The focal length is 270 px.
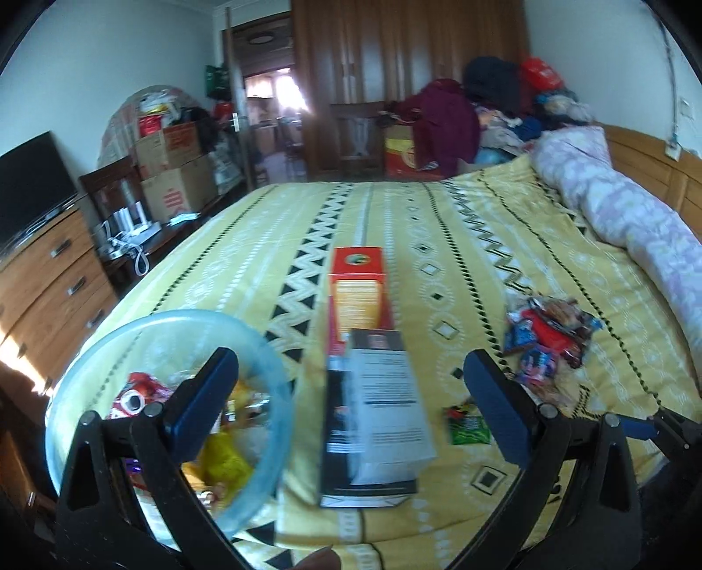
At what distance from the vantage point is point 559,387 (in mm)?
300

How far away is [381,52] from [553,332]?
2114 millimetres

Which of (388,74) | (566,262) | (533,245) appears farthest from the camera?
(388,74)

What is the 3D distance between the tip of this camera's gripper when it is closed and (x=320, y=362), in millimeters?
312

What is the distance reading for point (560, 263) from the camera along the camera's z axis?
60.3 centimetres

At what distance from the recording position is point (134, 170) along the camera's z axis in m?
1.232

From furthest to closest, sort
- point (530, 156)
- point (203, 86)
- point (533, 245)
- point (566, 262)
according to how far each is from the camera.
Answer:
point (203, 86), point (530, 156), point (533, 245), point (566, 262)

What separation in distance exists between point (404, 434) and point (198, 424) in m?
0.177

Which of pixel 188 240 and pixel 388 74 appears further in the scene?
pixel 388 74

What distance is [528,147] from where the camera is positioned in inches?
43.23

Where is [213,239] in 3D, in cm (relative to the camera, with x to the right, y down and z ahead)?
(-44.7, -13.1, 81.4)

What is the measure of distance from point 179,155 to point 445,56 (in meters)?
2.018

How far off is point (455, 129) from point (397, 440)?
5.611 ft

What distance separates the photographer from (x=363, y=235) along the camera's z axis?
2.586 ft

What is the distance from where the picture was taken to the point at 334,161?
2021 mm

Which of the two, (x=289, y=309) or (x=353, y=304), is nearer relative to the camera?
(x=353, y=304)

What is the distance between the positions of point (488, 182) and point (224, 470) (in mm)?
1479

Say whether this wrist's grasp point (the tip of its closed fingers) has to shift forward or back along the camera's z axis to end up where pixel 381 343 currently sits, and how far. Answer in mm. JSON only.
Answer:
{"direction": "forward", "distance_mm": 154}

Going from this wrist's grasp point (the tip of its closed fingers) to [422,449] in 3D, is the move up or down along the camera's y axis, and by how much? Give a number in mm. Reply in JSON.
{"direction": "down", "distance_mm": 103}

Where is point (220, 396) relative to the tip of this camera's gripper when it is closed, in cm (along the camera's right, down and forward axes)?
(-4.5, 0.7, -4.9)

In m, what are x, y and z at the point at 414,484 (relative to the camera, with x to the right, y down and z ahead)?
(0.065, 0.198, 0.197)

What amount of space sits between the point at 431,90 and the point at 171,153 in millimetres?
1702

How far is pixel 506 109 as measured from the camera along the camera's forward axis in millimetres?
1202

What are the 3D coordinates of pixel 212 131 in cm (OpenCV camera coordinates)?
(-107.0, -116.6, 171.6)

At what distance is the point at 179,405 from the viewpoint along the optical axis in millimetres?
63

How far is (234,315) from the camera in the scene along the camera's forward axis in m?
0.515

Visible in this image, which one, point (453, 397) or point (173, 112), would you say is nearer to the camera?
point (453, 397)
